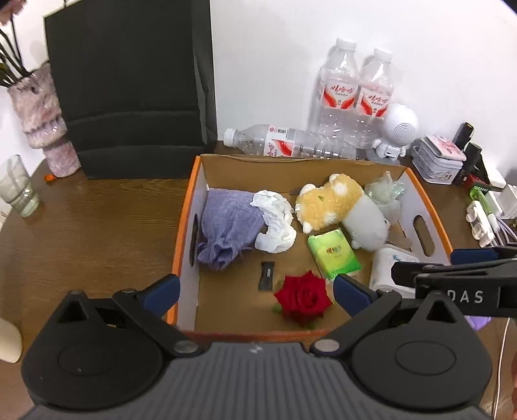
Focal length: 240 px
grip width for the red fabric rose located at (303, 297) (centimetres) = 5
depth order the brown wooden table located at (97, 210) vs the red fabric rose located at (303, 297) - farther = brown wooden table
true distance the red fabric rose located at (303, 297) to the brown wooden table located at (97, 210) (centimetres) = 34
